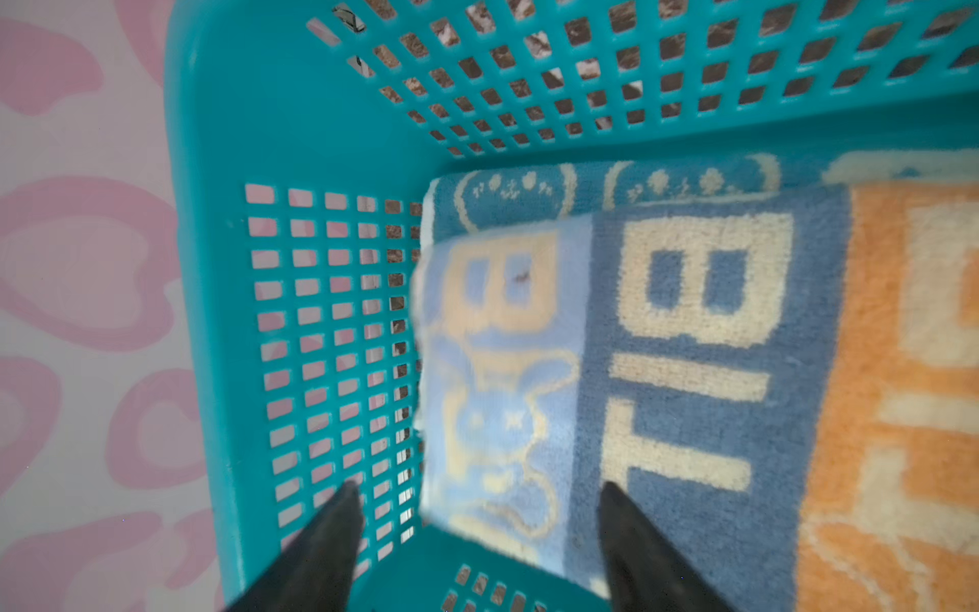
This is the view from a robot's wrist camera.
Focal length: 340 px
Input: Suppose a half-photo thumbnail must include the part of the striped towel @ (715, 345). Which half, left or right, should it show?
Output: right
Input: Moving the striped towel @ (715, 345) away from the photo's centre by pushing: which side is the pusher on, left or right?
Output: left
